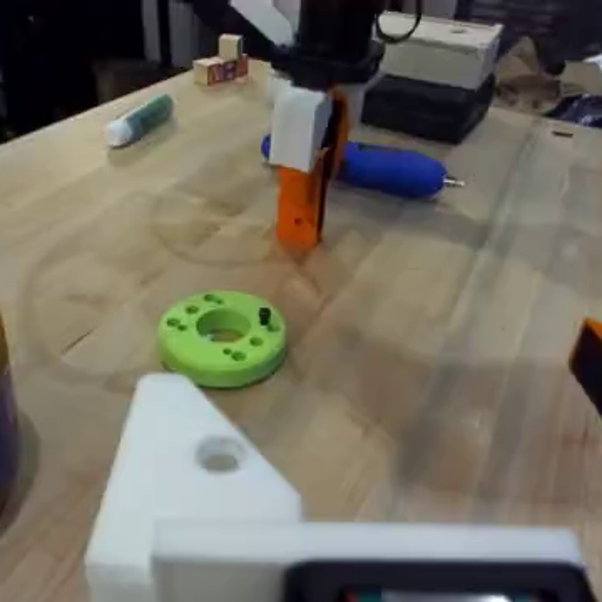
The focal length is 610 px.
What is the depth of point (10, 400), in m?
0.298
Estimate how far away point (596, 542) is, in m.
0.326
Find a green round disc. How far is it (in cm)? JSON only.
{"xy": [221, 328], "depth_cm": 44.2}
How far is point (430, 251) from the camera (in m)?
0.561
